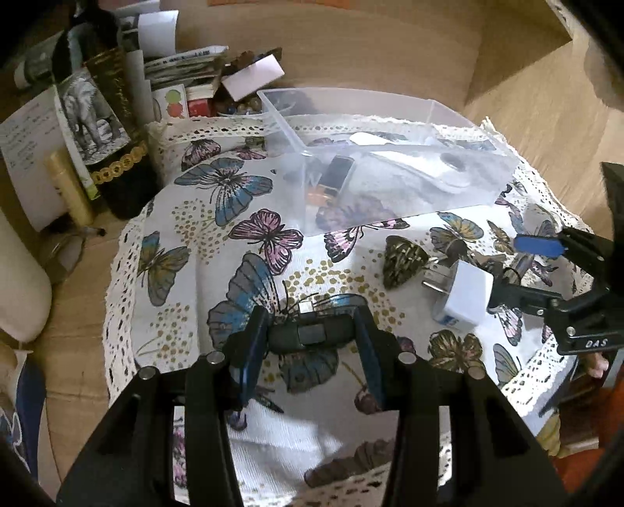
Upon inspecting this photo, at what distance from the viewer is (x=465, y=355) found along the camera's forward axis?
124 mm

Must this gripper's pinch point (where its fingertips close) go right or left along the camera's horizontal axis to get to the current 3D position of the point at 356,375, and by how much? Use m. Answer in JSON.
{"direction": "right", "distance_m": 0.025}

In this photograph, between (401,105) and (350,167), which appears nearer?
(350,167)

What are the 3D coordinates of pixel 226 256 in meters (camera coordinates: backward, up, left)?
(-0.160, -0.004, 0.059)

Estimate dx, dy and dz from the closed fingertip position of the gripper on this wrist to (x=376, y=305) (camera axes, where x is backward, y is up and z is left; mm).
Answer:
(-17, 0, -42)

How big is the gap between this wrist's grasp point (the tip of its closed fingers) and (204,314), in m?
0.065

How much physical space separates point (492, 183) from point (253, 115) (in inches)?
11.10

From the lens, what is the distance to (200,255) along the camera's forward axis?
15.9 centimetres

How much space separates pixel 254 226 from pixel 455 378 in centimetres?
16.0

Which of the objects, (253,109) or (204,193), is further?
(253,109)

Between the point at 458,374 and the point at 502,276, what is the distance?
11.5cm

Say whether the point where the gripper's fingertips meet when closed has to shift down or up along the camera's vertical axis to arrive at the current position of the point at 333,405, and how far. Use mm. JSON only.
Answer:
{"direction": "down", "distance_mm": 46}

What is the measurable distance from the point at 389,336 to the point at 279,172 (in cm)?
19.2

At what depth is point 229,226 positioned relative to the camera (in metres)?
0.177

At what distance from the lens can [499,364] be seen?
118 mm

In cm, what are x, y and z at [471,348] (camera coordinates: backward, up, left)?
(-12.8, -6.7, -11.0)

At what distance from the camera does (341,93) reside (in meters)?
0.236

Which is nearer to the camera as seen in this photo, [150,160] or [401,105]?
[150,160]

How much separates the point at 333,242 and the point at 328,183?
1.96 inches

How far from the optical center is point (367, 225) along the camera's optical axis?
0.191 meters

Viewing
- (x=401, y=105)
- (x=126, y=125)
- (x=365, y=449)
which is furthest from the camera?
(x=401, y=105)

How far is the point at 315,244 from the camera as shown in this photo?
0.571 feet

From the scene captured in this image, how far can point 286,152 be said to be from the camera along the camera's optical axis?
150 millimetres

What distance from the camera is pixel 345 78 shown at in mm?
319

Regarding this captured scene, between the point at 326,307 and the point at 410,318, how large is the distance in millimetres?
56

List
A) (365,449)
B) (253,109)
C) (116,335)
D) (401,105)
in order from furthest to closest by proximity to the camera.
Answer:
(401,105)
(253,109)
(116,335)
(365,449)

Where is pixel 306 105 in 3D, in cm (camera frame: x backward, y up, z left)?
(-24.7, 17.4, 0.6)
